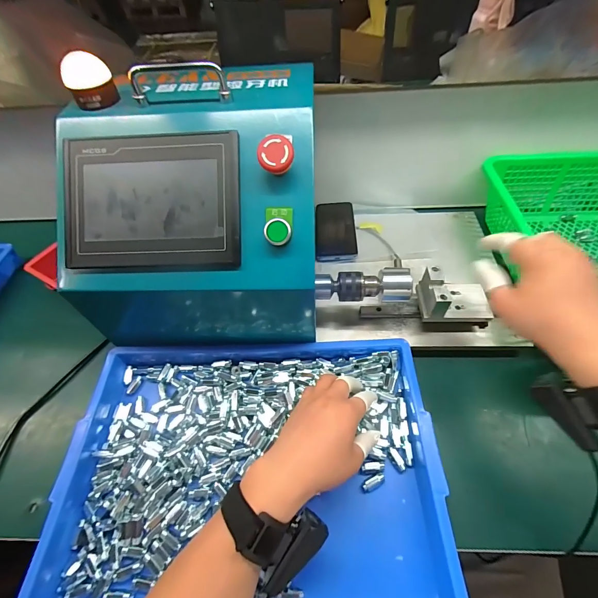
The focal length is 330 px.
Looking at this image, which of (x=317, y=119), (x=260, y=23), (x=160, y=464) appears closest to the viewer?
(x=160, y=464)

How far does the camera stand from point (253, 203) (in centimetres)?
36.5

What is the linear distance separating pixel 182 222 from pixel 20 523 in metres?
0.408

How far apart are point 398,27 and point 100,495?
245.9 centimetres

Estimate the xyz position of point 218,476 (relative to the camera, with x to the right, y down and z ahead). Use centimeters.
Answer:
(-9.7, 21.4, 39.5)

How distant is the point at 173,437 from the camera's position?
417 mm

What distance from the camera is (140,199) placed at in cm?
36.7

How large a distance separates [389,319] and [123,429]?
0.398m

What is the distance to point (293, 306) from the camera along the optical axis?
511 mm

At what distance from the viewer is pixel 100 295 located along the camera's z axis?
0.441m

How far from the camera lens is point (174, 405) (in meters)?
0.448

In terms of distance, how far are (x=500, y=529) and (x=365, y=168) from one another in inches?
23.90

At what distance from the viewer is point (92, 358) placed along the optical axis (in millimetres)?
518

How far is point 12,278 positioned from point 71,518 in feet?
1.607

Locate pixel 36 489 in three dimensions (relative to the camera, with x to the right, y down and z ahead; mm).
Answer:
(-334, 243, 415)

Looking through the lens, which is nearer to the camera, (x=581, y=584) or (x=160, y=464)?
(x=160, y=464)

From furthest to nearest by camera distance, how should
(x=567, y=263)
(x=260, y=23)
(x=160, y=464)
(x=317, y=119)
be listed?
(x=260, y=23)
(x=317, y=119)
(x=160, y=464)
(x=567, y=263)

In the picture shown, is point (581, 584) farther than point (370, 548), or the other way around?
point (581, 584)

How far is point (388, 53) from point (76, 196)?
4.252 feet

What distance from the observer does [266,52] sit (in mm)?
1799

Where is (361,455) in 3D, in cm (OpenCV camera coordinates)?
(6.5, 16.5, 34.4)

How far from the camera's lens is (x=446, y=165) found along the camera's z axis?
0.645 metres

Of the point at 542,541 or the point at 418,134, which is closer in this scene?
the point at 542,541
